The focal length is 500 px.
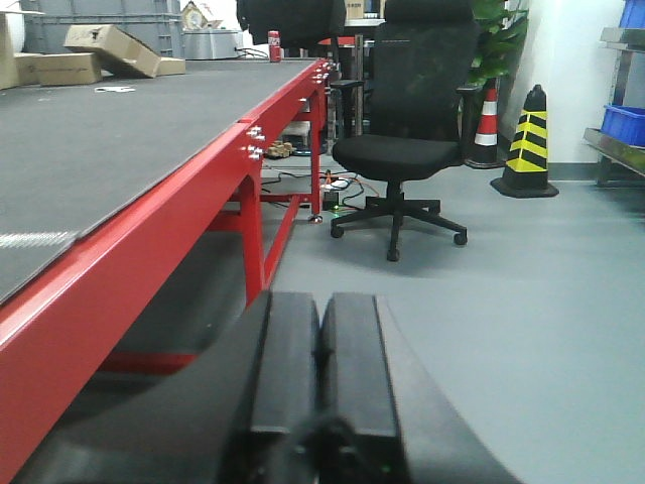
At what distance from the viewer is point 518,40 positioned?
128.83 inches

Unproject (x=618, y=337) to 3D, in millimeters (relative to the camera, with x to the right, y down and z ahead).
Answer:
(1005, 384, 1637)

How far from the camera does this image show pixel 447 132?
235.9cm

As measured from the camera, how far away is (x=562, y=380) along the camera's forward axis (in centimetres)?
144.9

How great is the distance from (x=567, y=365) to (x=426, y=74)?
143.1 cm

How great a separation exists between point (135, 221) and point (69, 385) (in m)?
0.187

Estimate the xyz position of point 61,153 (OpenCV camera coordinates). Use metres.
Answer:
(-0.427, -0.113, 0.860)

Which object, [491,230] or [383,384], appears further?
[491,230]

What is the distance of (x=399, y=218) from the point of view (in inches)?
90.93

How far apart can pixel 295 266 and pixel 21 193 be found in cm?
155.1

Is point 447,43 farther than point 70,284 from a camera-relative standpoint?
Yes

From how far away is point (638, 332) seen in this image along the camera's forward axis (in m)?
1.658

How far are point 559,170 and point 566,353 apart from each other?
1820mm

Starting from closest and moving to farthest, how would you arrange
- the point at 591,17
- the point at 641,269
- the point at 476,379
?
the point at 476,379
the point at 641,269
the point at 591,17

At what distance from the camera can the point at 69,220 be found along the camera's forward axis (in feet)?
1.767

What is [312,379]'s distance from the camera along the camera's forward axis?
0.297 feet

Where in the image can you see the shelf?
(617,151)

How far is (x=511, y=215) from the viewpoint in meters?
2.616
